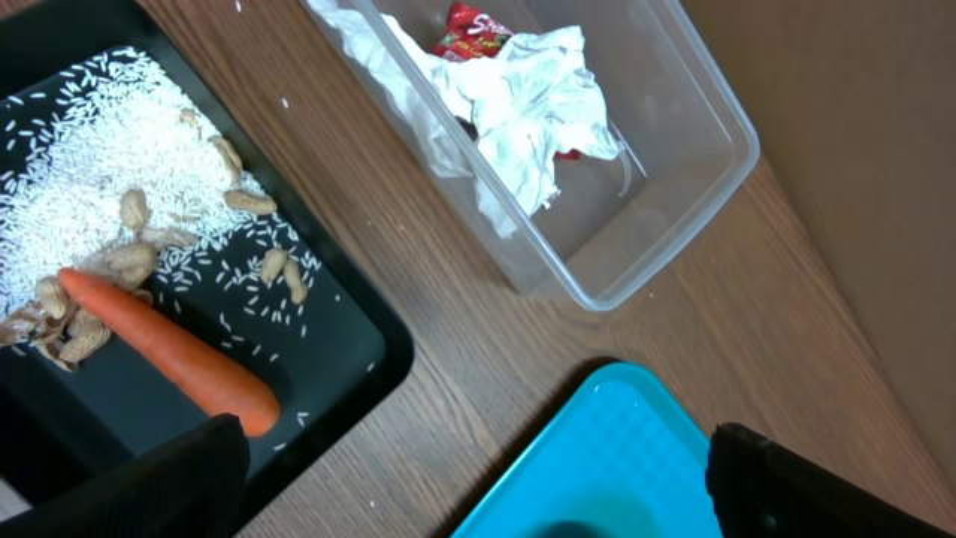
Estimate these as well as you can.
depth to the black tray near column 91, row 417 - 264mm.
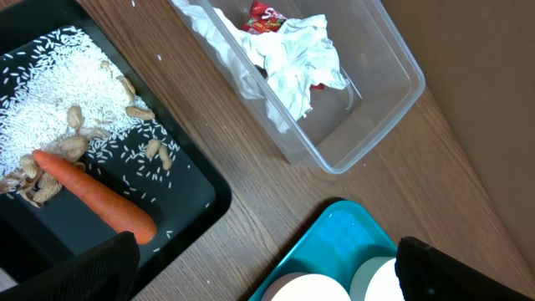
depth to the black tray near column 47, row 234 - 263mm.
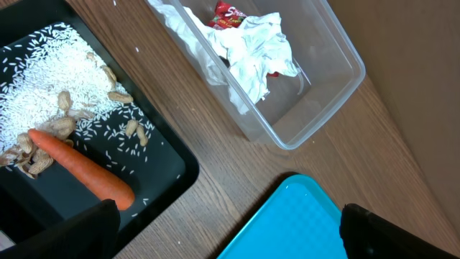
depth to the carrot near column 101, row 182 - 263mm.
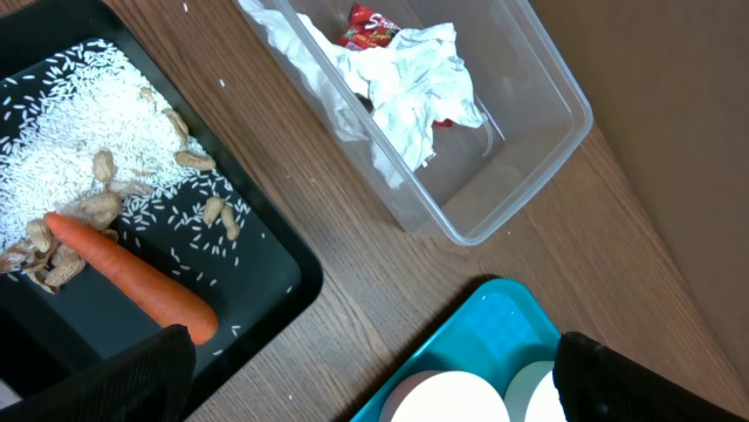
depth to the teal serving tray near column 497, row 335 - 394mm.
